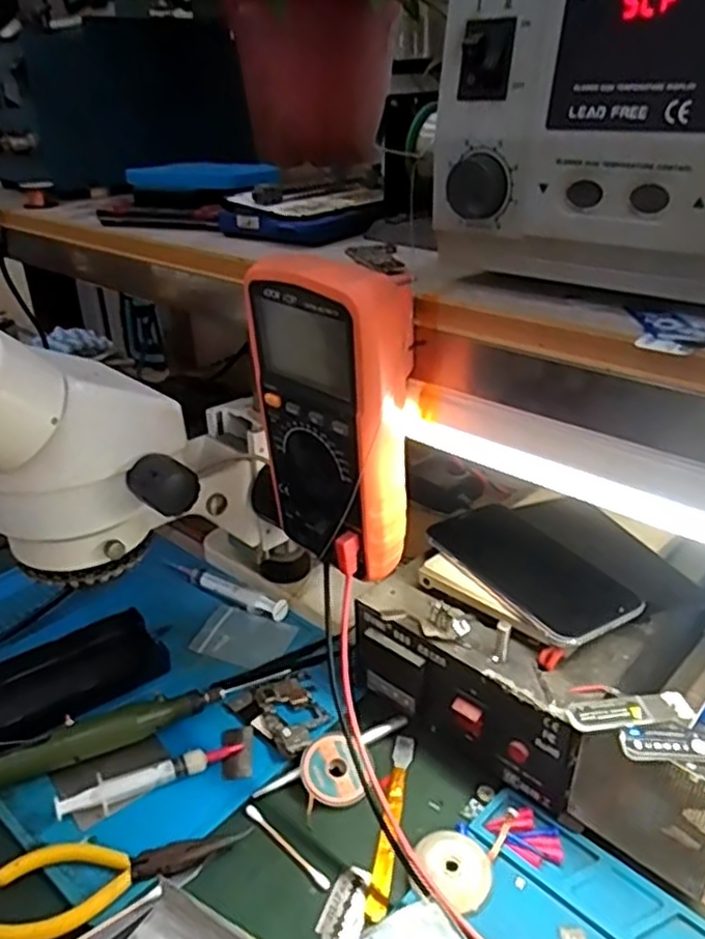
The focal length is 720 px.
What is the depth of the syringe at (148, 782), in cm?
45.7
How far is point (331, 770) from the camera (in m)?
0.46
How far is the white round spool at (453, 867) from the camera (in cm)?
40.2
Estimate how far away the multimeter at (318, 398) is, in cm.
40.5
